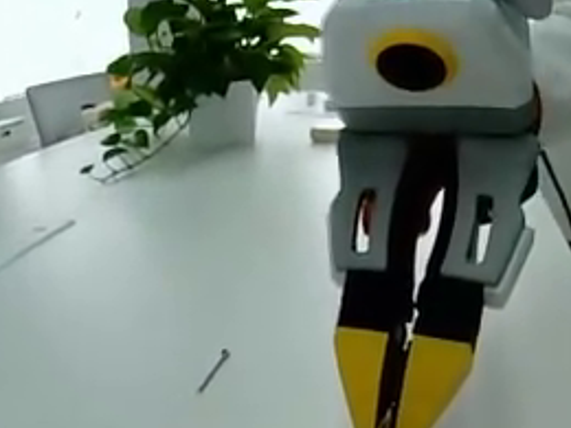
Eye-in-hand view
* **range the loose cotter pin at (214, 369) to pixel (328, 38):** 8 inches
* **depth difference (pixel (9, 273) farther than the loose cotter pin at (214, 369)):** 6 inches
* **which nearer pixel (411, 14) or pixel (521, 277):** pixel (411, 14)
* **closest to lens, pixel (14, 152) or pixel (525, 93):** pixel (525, 93)
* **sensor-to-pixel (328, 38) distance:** 6 inches
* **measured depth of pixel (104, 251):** 18 inches
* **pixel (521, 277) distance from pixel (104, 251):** 16 inches
